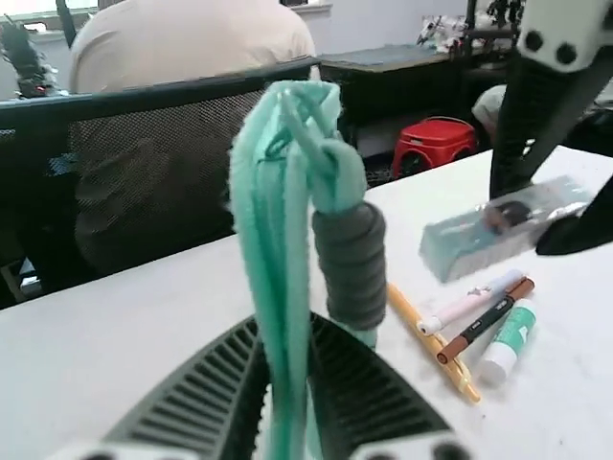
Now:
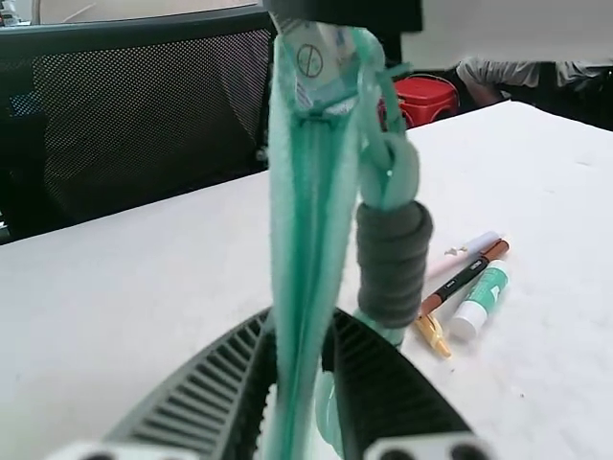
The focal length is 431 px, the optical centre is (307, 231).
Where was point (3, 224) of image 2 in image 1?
[36, 279]
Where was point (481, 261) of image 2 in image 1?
[506, 300]
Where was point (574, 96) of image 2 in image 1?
[592, 129]
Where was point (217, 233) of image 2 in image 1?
[241, 280]
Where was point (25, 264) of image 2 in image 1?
[57, 317]
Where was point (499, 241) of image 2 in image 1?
[524, 279]
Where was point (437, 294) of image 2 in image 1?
[462, 336]
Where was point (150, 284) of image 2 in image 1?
[176, 333]
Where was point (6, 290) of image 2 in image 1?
[39, 343]
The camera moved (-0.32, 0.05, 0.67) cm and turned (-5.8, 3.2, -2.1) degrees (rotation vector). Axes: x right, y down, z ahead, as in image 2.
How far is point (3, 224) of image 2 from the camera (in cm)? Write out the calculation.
Same point in image 1: (36, 279)
Lens distortion: small
Without the rotation = (36, 279) rotated by (5.8, -3.2, 2.1) degrees = (2, 225)
Parallax in x = 2 - 3 = -1 px, too small to triangulate
Depth by eye ~ 67.0 cm
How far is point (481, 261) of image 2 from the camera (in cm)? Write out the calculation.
Same point in image 1: (506, 300)
Lens distortion: small
Without the rotation = (506, 300) rotated by (5.8, -3.2, 2.1) degrees = (474, 261)
Parallax in x = 474 - 481 = -7 px, too small to triangulate
Depth by eye ~ 35.2 cm
